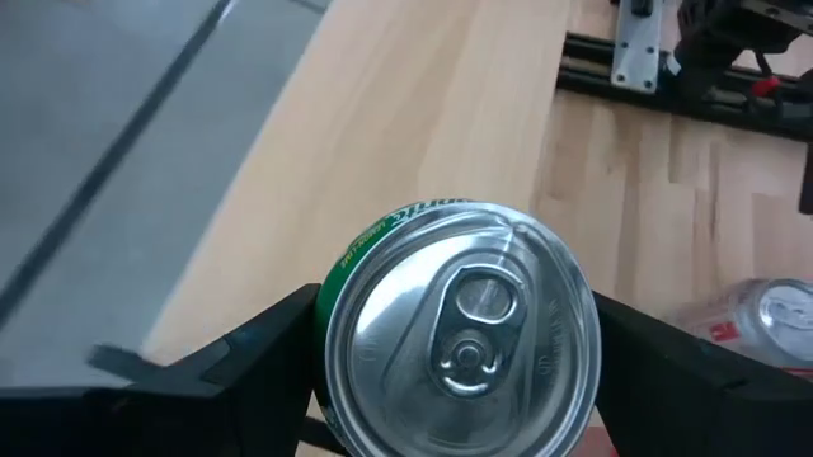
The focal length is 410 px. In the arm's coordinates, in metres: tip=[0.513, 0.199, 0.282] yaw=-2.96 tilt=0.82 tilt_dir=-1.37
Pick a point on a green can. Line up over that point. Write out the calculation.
Green can: at (460, 333)
Going straight down, the gripper lands at: (448, 303)
Error right in the image ≈ 0.000 m
Error up in the image ≈ -0.014 m
Image right, in the arm's axes = (cos(yaw), sin(yaw)) = (cos(-2.96), sin(-2.96)) = (-0.984, -0.181)
Image up, in the arm's axes = (-sin(yaw), cos(yaw)) = (0.181, -0.984)
Move = error right × image right + error up × image up = 0.000 × (-0.984, -0.181) + (-0.014) × (0.181, -0.984) = (-0.003, 0.014) m
Target = tip + move = (0.513, 0.199) + (-0.003, 0.014) = (0.510, 0.213) m
Distance to move = √((-0.003)² + 0.014²) = 0.014 m
Already lined up (within 0.02 m)? 0.014 < 0.02, so yes
